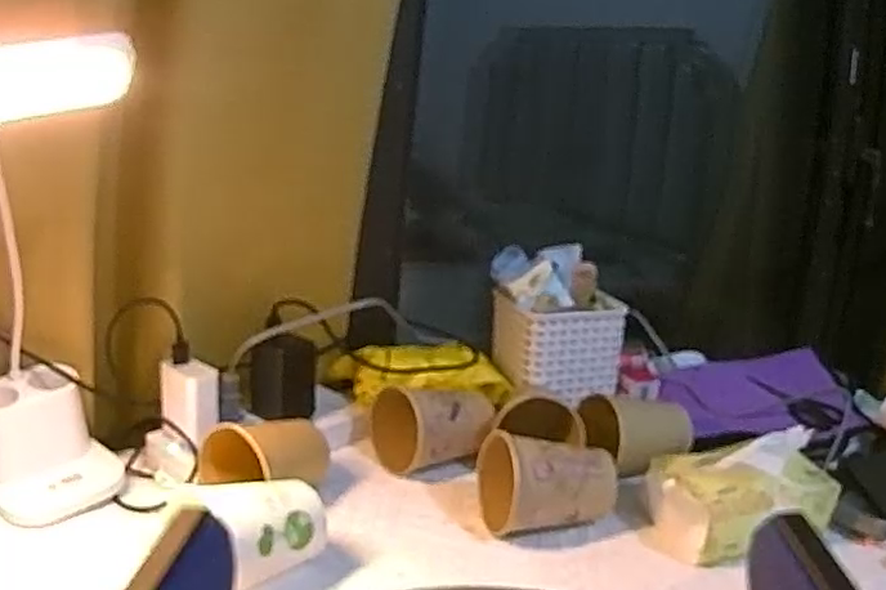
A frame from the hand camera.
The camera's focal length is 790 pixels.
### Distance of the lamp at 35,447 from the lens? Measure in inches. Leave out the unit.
19.3

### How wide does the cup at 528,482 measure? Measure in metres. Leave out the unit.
0.061

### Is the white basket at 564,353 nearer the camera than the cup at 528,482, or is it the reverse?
cup

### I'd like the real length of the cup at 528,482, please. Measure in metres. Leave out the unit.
0.098

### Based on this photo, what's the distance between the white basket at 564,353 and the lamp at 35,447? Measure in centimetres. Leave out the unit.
44.2

